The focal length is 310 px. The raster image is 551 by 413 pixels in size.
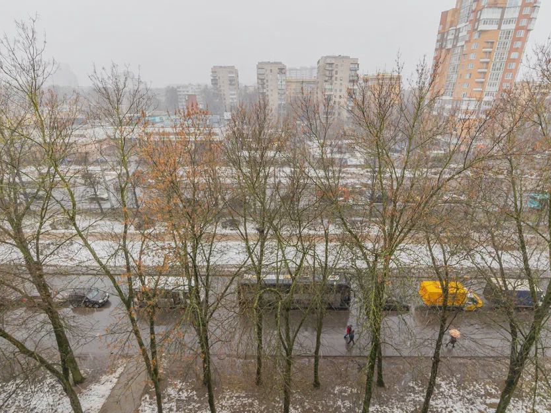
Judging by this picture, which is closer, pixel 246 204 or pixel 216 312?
pixel 246 204

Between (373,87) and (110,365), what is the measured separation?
12251 millimetres

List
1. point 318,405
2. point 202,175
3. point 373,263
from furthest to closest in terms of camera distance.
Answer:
point 318,405 → point 202,175 → point 373,263

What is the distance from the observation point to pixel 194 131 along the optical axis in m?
8.23

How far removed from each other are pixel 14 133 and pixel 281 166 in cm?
670

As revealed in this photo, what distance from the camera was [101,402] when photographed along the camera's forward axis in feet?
32.3

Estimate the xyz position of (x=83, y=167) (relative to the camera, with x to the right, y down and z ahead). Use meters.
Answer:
(-5.25, -1.08, 8.80)

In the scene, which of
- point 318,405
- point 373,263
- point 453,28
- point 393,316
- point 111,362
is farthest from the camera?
point 453,28

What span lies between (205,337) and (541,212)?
9.08 metres

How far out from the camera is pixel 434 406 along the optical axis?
30.4 ft

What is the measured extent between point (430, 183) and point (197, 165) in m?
6.04

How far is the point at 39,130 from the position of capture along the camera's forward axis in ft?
26.0

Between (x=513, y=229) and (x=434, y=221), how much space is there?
3079 mm

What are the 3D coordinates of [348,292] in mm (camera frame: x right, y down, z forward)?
(3338, 3890, 13946)

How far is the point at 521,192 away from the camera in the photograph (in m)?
7.42

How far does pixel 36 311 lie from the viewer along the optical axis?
8.07m

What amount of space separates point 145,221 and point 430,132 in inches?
290

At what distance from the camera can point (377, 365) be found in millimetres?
9688

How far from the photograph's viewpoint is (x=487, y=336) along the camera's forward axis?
12529 millimetres

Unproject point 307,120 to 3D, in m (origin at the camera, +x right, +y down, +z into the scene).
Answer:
(0.74, -1.96, 6.99)

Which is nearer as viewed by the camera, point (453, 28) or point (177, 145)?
point (177, 145)

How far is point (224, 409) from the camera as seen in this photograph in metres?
9.55
